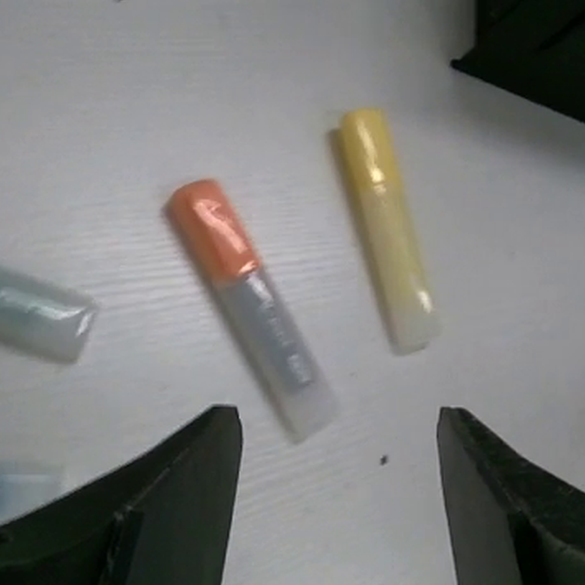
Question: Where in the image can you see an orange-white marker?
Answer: (x=251, y=312)

